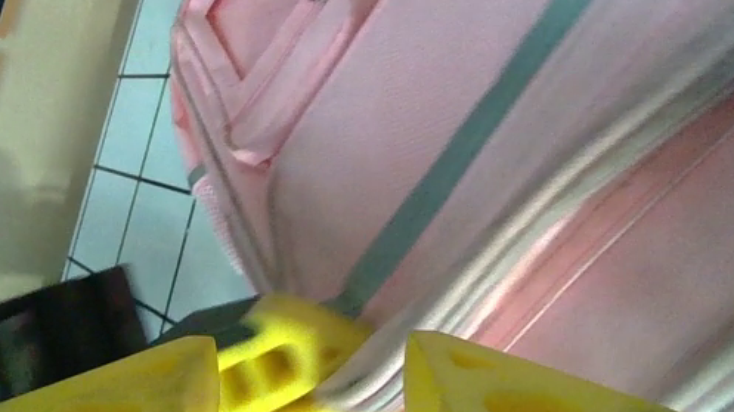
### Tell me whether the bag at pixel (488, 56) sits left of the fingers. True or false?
False

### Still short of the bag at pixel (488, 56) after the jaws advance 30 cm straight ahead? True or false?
False

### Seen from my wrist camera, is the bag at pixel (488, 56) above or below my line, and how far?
Moving 1.5 cm up aligns it.

